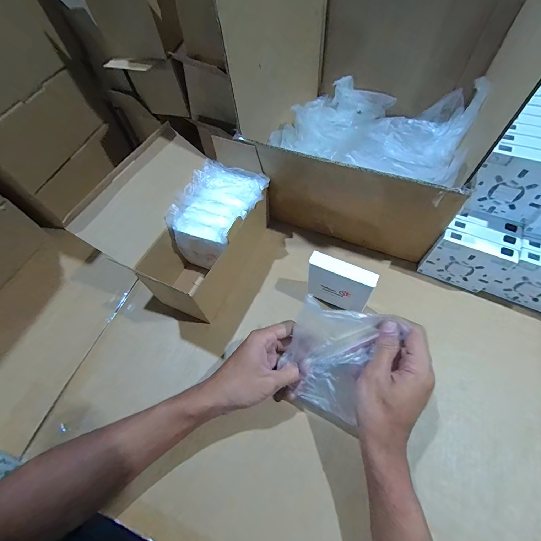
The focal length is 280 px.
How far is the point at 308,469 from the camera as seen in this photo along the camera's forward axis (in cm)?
32.0

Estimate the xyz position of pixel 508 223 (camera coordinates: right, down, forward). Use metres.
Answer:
(0.313, -0.062, 0.366)

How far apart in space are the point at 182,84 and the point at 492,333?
0.581 meters

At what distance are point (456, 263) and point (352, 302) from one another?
158mm

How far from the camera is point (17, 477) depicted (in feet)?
0.912

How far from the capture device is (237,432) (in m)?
0.340

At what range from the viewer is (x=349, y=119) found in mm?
519

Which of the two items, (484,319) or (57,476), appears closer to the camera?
(57,476)

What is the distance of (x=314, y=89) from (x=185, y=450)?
645 mm

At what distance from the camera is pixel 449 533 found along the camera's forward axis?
29.1 centimetres

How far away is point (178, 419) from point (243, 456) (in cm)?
9.7

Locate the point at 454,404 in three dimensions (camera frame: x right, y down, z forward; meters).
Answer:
(0.226, 0.165, 0.346)

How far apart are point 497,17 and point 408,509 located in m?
0.620

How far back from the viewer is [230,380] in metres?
0.306

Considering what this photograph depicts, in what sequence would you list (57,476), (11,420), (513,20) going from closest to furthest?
1. (57,476)
2. (11,420)
3. (513,20)

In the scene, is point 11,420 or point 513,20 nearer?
point 11,420

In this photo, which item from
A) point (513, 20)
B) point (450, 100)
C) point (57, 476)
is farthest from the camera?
point (450, 100)

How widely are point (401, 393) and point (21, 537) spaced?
0.375 meters

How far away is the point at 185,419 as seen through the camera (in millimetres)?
298

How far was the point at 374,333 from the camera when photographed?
1.004ft

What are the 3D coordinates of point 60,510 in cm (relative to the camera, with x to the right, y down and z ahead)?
(-20.2, 23.0, 26.8)

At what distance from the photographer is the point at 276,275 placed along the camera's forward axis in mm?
442
